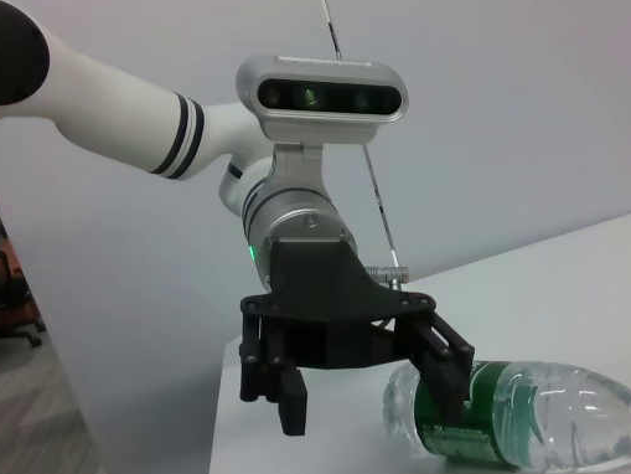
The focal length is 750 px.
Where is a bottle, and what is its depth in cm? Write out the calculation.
Location: (532, 416)
Opposite edges: (538, 469), (541, 363)
Size in the image = √((541 − 538)² + (469 − 363)²) = 106 px
True size ≈ 5.9 cm
Distance = focal length × true size / size in the image = 750 × 5.9 / 106 = 41.7 cm
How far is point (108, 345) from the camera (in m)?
0.85
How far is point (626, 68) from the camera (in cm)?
83.8
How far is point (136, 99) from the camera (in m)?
0.47
